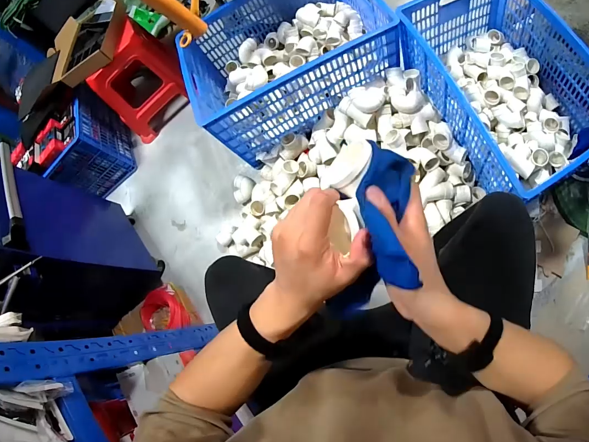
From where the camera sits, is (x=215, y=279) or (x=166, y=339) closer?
(x=215, y=279)

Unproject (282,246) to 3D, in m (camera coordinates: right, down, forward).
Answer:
(-0.012, 0.024, 0.328)

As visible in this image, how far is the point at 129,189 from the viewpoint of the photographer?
5.147 ft

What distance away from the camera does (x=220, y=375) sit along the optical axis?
1.185 feet

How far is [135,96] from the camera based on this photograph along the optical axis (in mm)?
1756

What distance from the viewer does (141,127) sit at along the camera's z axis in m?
1.53

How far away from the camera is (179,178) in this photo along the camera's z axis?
58.64 inches

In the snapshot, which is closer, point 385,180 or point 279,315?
point 385,180

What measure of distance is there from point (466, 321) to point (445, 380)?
0.322 feet

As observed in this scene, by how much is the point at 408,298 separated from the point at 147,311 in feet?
3.78

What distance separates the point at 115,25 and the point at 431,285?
4.908 feet

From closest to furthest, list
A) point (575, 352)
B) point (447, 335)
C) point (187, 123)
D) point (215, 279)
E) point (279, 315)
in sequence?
point (447, 335), point (279, 315), point (215, 279), point (575, 352), point (187, 123)

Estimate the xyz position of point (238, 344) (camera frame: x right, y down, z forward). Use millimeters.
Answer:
(-67, 141, 366)

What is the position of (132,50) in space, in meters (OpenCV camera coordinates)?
(-0.712, -0.696, 1.177)

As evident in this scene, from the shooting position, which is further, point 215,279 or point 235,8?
point 235,8

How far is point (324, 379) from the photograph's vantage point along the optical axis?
416 millimetres

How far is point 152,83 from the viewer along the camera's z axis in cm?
179.0

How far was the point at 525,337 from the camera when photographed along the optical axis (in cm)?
29.9

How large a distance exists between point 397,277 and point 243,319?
7.68 inches

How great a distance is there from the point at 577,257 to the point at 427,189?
27.21 inches

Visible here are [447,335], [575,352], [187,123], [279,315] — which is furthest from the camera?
[187,123]

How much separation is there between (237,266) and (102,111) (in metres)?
1.28

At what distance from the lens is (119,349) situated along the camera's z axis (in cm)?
70.3
